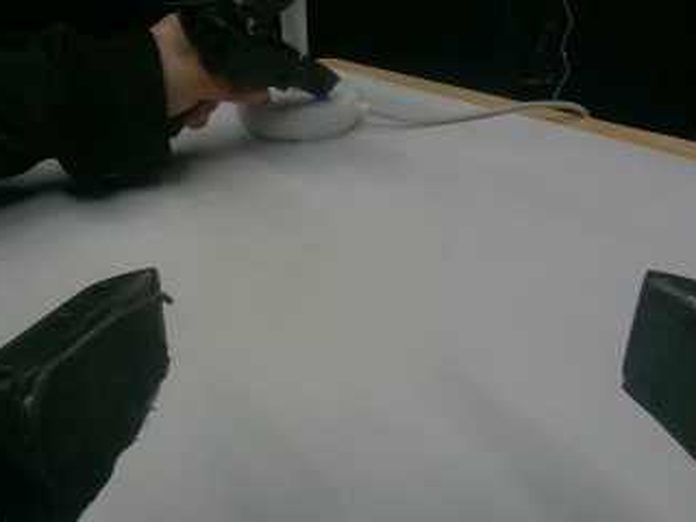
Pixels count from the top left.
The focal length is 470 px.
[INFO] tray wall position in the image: tray wall not found
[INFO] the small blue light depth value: 16 inches
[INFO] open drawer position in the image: not in the image
